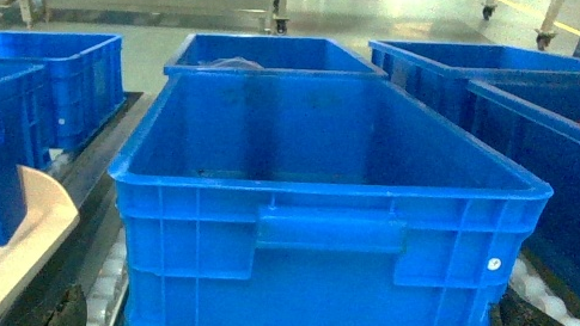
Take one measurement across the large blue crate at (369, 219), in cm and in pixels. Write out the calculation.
Real size ≈ 29.7 cm
Opposite edges: (118, 210), (534, 226)
Size in pixels = √((534 − 118)² + (226 − 210)²) = 416 px
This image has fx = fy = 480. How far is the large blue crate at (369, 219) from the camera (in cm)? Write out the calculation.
Distance from the camera = focal length × real size / size in pixels = 480 × 29.7 / 416 = 34.3 cm
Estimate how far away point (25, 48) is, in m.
1.143
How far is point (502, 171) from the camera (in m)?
0.381
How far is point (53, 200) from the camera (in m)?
0.353
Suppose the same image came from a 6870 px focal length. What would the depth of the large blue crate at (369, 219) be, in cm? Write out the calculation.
Distance from the camera = focal length × real size / size in pixels = 6870 × 29.7 / 416 = 490.5 cm
